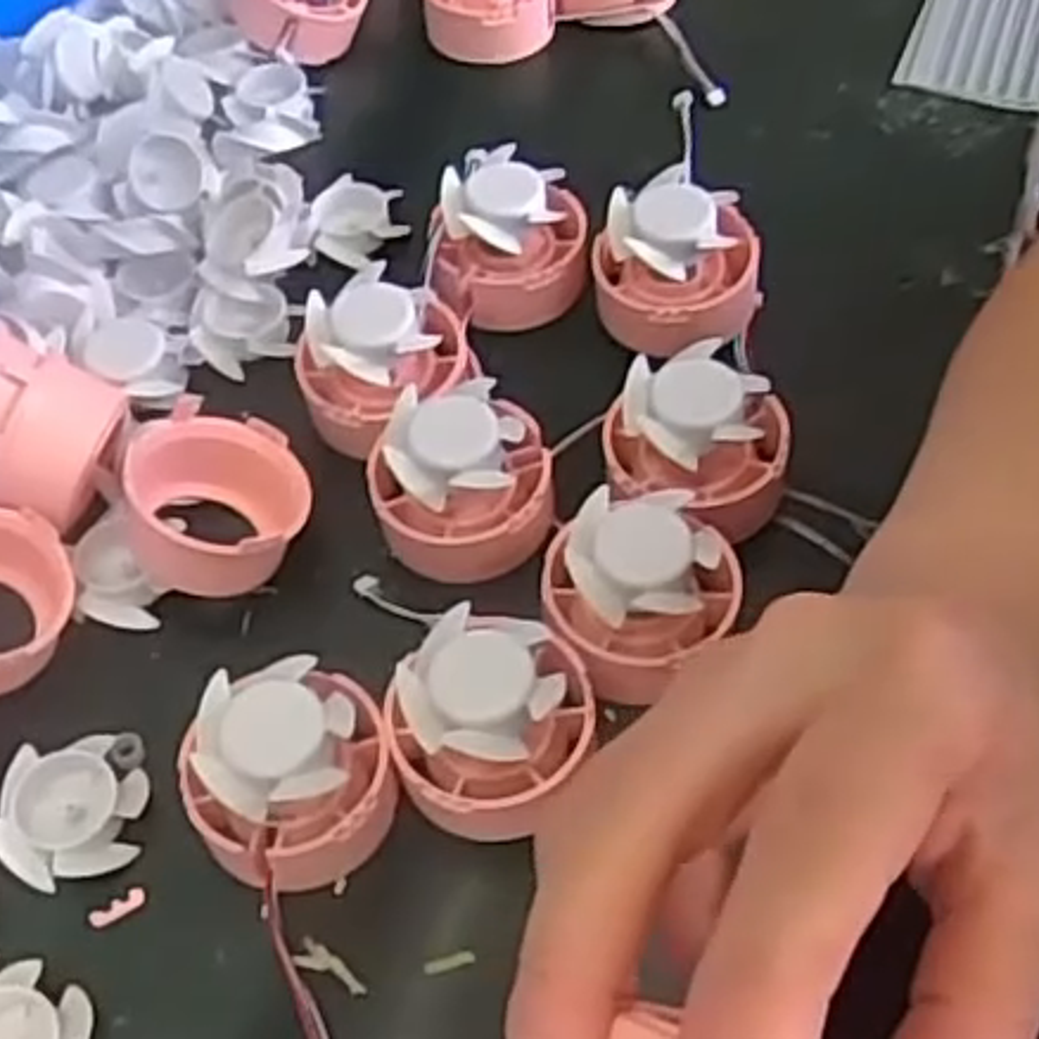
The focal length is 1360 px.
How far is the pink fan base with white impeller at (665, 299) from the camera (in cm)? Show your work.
Endpoints: (670, 176), (670, 356)
Physical size: about 6.0 cm
Size in the image = 356 - 176 = 180 px
Distance = focal length * physical size / size in the image = 1360 * 6.0 / 180 = 45.3 cm
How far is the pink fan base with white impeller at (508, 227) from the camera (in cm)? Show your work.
Endpoints: (506, 143), (506, 333)
Physical size: about 6.5 cm
Size in the image = 333 - 143 = 190 px
Distance = focal length * physical size / size in the image = 1360 * 6.5 / 190 = 46.5 cm
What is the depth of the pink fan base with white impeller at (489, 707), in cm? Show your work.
Endpoints: (465, 601), (467, 840)
Physical size: about 6.2 cm
Size in the image = sqrt((467 - 465)^2 + (840 - 601)^2) = 239 px
Distance = focal length * physical size / size in the image = 1360 * 6.2 / 239 = 35.3 cm
